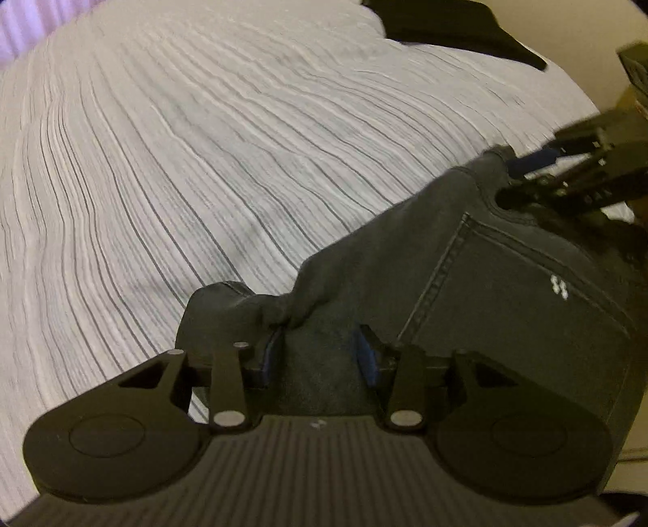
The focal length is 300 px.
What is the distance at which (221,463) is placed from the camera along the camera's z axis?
50mm

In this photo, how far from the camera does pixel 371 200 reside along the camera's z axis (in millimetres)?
226

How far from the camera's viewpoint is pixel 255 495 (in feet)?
0.14

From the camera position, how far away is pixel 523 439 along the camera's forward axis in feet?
0.16

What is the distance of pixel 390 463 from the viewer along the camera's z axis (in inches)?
2.03

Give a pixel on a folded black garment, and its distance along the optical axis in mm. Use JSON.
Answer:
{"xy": [453, 24], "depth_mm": 374}

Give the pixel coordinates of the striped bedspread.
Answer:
(202, 161)

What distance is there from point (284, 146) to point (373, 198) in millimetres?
96

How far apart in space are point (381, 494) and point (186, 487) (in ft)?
0.12

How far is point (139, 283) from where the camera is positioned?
8.10 inches

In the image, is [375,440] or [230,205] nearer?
[375,440]

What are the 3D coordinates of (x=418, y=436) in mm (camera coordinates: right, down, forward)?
(22, 39, 59)

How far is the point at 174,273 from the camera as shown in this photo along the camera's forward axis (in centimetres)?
20.9

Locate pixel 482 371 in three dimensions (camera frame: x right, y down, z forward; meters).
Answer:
(0.051, 0.033, 0.082)

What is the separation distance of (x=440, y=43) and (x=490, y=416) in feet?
1.74

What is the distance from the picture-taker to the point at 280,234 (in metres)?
0.22

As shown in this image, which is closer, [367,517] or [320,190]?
[367,517]

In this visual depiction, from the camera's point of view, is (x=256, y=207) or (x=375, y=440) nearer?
(x=375, y=440)

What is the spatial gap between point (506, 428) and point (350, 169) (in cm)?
22.2
